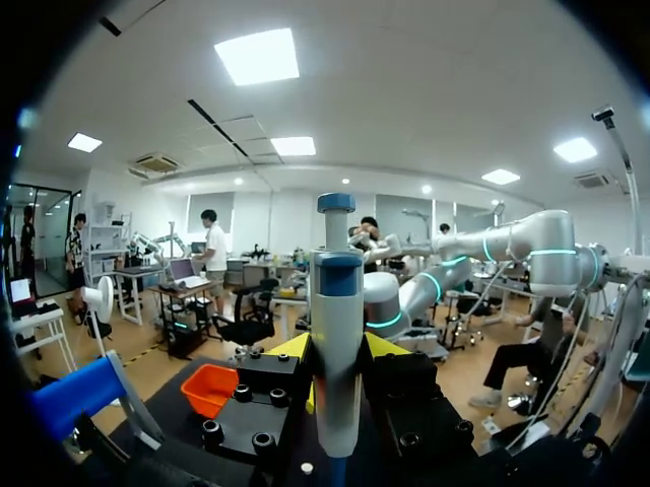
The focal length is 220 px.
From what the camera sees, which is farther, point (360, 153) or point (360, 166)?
point (360, 166)

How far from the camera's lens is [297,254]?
4.133m

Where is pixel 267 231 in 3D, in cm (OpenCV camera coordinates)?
(-168.2, -55.2, 516.9)

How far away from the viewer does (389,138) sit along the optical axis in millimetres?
2555

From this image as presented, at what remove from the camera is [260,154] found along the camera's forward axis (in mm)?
3148

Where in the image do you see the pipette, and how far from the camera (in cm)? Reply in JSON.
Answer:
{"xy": [337, 325], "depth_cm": 9.3}

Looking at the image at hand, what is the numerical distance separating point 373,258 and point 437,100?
66.79 inches

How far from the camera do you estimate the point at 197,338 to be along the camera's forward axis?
206.9cm

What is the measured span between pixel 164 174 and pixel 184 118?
260.7 cm

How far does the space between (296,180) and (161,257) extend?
3.110m

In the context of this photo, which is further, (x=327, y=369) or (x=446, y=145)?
(x=446, y=145)

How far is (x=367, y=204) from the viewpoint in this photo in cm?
525.4

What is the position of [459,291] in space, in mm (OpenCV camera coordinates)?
(1404, 427, 2131)

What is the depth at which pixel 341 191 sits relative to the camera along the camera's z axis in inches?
201.78

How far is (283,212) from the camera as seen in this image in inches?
202.75

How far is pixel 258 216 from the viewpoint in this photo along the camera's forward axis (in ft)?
16.956

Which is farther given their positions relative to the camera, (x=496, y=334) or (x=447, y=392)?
(x=496, y=334)

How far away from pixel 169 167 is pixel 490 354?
5881mm
